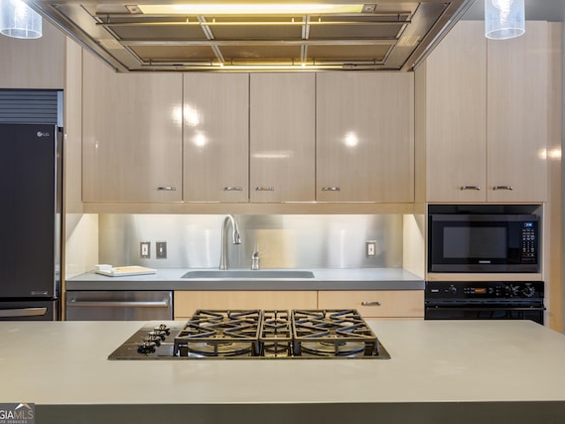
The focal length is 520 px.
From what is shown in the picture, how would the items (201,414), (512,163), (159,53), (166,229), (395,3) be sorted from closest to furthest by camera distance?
(201,414) → (395,3) → (159,53) → (512,163) → (166,229)

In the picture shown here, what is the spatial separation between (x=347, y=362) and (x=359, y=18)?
2.96 ft

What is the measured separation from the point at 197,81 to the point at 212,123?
0.90 ft

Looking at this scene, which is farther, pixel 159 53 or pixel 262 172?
pixel 262 172

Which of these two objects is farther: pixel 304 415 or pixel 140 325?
pixel 140 325

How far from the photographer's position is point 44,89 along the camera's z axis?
3019mm

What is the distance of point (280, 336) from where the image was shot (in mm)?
1511

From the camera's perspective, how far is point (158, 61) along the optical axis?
1767 millimetres

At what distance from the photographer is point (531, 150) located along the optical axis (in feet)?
9.73

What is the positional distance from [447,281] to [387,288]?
1.14 feet

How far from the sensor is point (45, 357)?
1336 millimetres

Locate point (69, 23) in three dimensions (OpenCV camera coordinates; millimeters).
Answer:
(-582, -515, 1420)

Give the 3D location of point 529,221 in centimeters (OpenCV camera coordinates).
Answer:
(143, 6, 297)

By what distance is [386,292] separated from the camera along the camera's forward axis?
293 cm

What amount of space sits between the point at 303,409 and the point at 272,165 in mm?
2267

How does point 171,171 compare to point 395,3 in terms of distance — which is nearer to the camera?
point 395,3

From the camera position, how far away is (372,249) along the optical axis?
140 inches

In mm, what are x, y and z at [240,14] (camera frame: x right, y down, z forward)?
(-111, -527, 1384)

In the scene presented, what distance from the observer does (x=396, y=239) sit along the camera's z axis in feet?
11.7

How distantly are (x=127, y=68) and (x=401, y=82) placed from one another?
1.87 metres

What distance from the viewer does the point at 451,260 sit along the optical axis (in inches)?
117

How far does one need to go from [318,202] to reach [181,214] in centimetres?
99

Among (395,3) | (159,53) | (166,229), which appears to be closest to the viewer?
(395,3)
